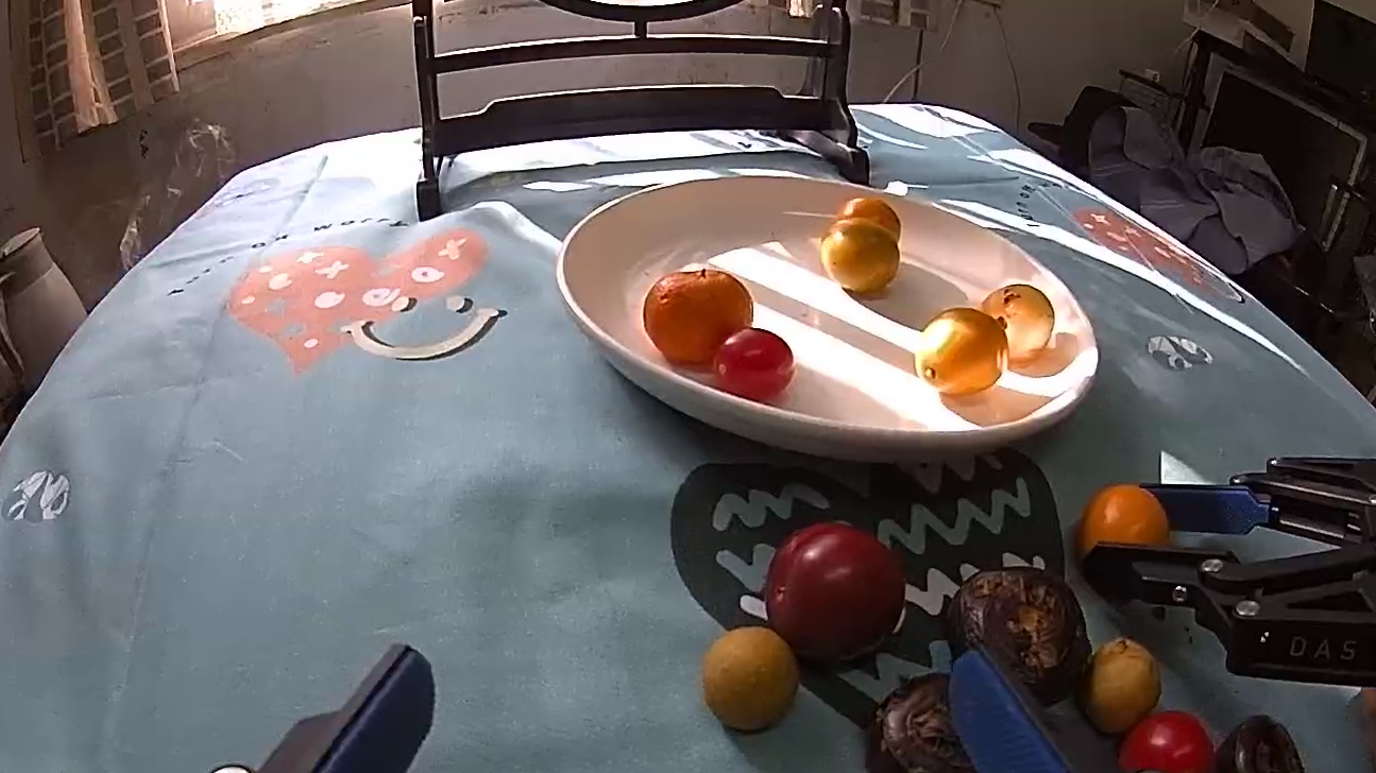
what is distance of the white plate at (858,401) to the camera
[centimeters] The depth is 25.7 centimeters.
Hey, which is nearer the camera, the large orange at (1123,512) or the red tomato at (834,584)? The closer one is the red tomato.
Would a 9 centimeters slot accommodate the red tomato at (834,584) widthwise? Yes.
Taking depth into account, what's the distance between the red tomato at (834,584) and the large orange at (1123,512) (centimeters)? Somewhere around 11.6 centimeters.
